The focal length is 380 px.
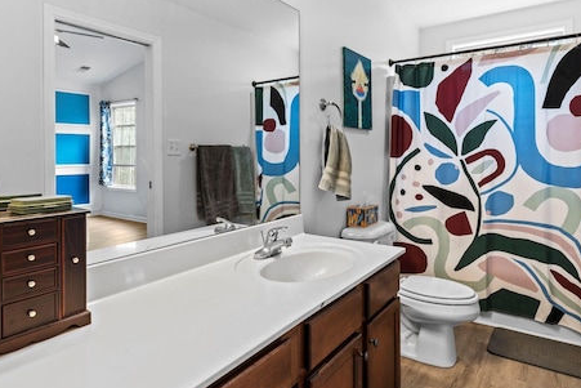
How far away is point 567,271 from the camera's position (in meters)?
2.42

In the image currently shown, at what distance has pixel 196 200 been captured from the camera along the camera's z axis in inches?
58.2

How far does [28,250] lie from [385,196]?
252 cm

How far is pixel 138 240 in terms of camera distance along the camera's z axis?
1296 mm

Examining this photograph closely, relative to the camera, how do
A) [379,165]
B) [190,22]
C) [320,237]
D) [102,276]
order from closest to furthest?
[102,276] < [190,22] < [320,237] < [379,165]

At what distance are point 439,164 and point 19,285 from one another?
102 inches

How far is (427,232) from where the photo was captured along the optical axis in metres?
2.85

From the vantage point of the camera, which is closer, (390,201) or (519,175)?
(519,175)

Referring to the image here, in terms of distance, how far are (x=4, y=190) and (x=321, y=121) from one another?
152cm

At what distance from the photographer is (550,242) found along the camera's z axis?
2458mm

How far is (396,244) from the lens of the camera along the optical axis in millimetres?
2966

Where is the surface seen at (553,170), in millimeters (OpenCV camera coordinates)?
(1698, -153, 2406)

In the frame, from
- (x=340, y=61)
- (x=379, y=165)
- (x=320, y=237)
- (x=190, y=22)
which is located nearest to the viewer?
(x=190, y=22)

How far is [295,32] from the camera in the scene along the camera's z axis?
1.90m

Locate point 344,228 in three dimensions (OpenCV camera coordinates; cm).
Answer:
(34, 21, 238)

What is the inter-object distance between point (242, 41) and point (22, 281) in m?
1.23

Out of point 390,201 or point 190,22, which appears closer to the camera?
point 190,22

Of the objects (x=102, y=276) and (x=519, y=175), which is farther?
(x=519, y=175)

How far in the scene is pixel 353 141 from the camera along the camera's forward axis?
248 centimetres

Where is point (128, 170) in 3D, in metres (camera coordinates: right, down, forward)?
(-0.53, -0.08, 1.25)

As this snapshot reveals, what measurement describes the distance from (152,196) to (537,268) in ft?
8.11

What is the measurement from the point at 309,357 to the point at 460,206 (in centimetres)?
204

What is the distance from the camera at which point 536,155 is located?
8.04ft
